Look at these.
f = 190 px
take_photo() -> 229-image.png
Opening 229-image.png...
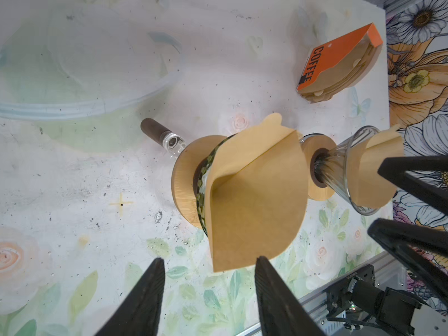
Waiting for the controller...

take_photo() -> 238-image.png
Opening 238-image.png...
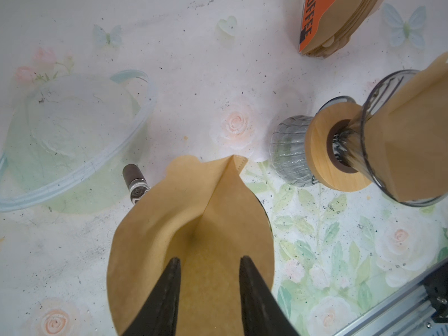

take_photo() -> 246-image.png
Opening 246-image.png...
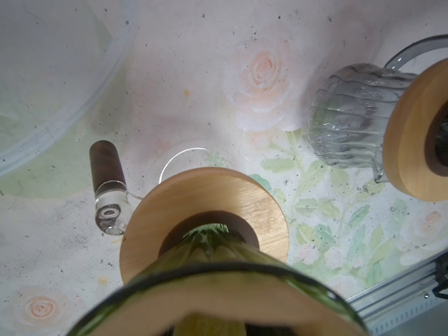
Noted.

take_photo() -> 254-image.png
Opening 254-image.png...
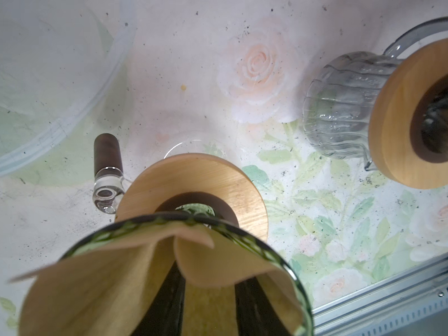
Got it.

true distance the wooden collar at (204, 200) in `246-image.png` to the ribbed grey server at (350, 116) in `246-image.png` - 17 centimeters
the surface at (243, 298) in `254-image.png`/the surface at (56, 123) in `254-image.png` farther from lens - the surface at (56, 123) in `254-image.png`
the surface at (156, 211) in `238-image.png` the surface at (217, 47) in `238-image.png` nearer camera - the surface at (156, 211) in `238-image.png`
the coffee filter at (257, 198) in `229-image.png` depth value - 18 centimeters
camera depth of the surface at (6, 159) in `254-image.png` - 20 centimeters
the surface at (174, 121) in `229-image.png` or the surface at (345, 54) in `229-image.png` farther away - the surface at (345, 54) in `229-image.png`
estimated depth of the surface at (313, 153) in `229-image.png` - 31 centimeters
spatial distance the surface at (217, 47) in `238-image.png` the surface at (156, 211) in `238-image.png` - 30 centimeters
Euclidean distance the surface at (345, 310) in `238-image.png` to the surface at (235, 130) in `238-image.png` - 35 centimeters
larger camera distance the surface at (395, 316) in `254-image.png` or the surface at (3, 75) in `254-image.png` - the surface at (395, 316) in `254-image.png`
